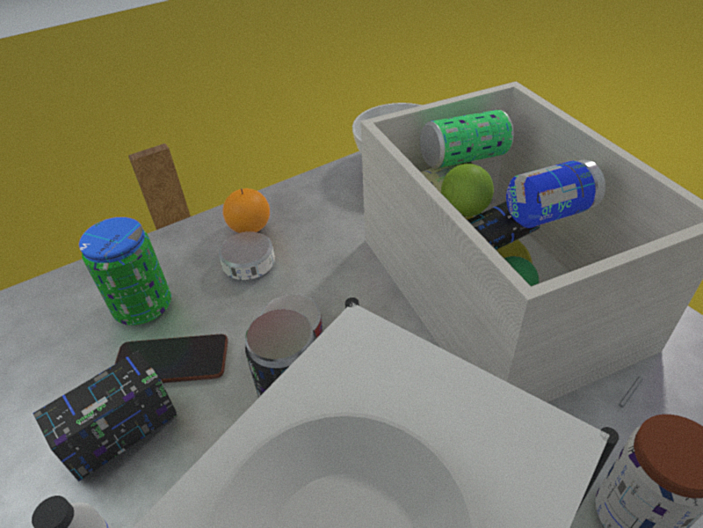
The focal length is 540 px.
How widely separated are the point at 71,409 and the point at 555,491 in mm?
512

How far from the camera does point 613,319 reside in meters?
0.592

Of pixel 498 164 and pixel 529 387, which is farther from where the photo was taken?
pixel 498 164

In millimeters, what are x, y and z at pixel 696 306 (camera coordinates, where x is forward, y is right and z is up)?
(1769, 1135, -140)

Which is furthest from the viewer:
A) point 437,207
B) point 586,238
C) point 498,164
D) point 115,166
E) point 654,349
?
point 115,166

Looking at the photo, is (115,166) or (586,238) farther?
(115,166)

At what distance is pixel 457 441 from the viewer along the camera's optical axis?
1.236 ft

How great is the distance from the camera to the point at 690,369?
69.0 centimetres

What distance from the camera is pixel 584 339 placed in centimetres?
59.4

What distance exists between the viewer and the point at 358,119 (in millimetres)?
1051

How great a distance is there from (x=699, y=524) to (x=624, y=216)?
13.89 inches

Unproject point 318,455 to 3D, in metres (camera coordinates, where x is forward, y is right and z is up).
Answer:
(0.363, -0.022, -0.129)

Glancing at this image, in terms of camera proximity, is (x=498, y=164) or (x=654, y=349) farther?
(x=498, y=164)

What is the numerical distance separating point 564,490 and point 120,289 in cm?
60.3

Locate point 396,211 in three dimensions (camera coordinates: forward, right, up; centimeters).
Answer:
(73.2, 6.2, 7.1)

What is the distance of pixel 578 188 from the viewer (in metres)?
0.642

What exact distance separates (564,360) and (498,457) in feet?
0.918

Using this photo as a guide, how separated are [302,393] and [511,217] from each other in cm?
40.7

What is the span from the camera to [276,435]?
362 mm

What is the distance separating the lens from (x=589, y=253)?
0.767 meters

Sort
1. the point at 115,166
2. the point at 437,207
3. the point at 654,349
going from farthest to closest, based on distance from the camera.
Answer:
the point at 115,166 → the point at 654,349 → the point at 437,207

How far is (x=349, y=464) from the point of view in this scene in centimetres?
36.1

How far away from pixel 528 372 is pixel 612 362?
149mm
